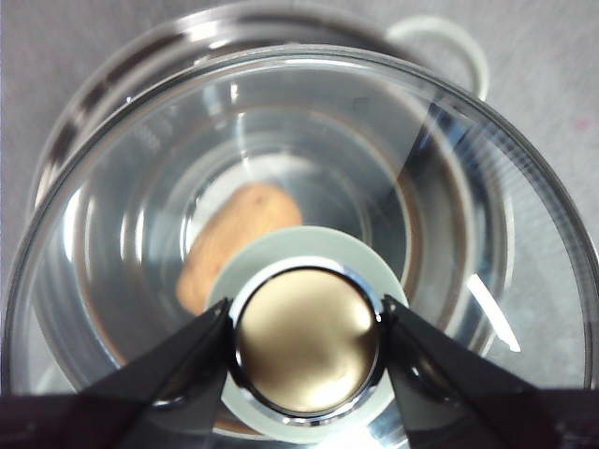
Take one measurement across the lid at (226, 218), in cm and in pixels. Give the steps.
Physical size ≈ 20.8 cm
Edges: (33, 221), (577, 214)
Size in pixels = √((577 − 33)² + (221 − 214)²) = 544 px
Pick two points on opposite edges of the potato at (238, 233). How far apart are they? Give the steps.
Physical size ≈ 9.1 cm
Edges: (176, 289), (284, 192)
Size in pixels = √((284 − 176)² + (289 − 192)²) = 145 px
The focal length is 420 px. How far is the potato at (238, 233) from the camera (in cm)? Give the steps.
Depth = focal length × physical size / size in pixels = 420 × 9.1 / 145 = 26.4 cm
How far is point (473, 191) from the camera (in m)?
0.24
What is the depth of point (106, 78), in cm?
23.4
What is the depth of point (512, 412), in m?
0.06
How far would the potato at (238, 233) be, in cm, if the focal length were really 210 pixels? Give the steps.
Depth = focal length × physical size / size in pixels = 210 × 9.1 / 145 = 13.2 cm
